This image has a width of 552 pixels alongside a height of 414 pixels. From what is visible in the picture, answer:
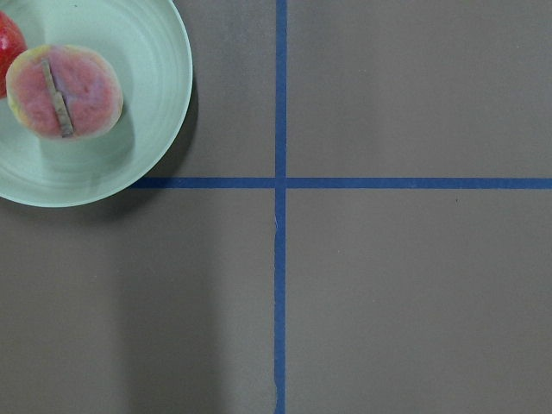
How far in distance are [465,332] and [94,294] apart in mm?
348

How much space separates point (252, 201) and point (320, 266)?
3.46 inches

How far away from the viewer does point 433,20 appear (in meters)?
0.379

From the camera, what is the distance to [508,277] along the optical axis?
37.9 cm

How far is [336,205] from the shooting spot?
1.224ft

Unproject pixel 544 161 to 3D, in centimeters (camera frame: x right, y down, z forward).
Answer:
(25.8, -4.2, 38.1)

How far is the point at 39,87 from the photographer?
0.287 metres

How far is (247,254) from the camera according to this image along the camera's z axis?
370 mm

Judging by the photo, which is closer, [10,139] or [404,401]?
[10,139]

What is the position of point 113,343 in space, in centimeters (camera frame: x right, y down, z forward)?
(-14.9, 12.7, 36.4)

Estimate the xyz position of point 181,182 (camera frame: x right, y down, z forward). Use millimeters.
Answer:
(-87, -21, 368)

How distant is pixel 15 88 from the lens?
0.286 meters

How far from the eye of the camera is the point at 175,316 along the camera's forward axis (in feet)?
1.202

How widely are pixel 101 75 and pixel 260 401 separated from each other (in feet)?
1.022

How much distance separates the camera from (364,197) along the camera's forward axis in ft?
1.228

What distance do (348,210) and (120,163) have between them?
0.693 feet

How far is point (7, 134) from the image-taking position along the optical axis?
351mm

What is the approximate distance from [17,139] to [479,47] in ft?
1.430

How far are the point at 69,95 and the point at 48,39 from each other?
0.368 ft
